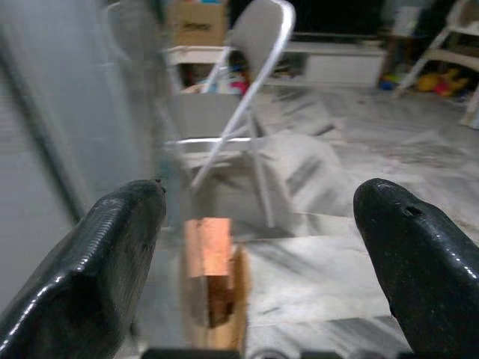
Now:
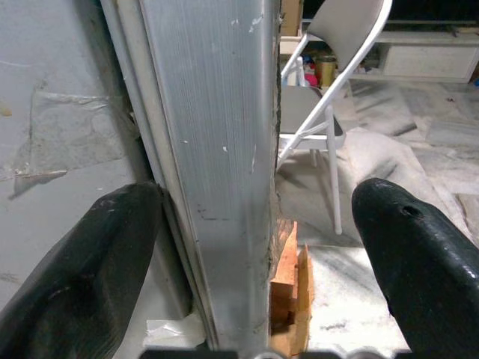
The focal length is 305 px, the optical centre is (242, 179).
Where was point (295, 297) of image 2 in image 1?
[230, 287]
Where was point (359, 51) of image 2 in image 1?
[269, 60]
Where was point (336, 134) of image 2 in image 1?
[258, 135]
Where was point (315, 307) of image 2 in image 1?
[252, 295]
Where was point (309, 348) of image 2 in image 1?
[249, 334]
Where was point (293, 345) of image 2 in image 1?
[233, 332]
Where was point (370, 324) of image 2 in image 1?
[302, 304]
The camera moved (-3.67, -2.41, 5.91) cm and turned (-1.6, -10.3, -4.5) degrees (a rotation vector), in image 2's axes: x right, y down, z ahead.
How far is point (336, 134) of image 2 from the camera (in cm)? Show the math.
Match in image 1: (258, 135)
Lens distortion: small
With the camera's turn undone = (258, 135) rotated by (1.6, 10.3, 4.5) degrees = (318, 129)
Disparity in x = 318 − 336 = -18 px
Pixels from centre = 318 − 242 = 76 px
Depth = (focal length × move right − pixels from centre × move ahead) ÷ disparity = (305 × (-3.67) − 76 × 5.91) ÷ (-18) = (-1119.35 − 449.16) ÷ (-18) = -1568.51 ÷ (-18) = 87.1 cm
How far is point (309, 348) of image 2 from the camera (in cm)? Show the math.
Match in image 1: (249, 334)
Lens distortion: small
With the camera's turn undone = (249, 334) rotated by (1.6, 10.3, 4.5) degrees = (292, 328)
Disparity in y = 328 − 348 = -20 px
Pixels from centre = 328 − 179 = 149 px
Depth = (focal length × move down − pixels from centre × move ahead) ÷ disparity = (305 × (-2.41) − 149 × 5.91) ÷ (-20) = (-735.05 − 880.59) ÷ (-20) = -1615.64 ÷ (-20) = 80.8 cm
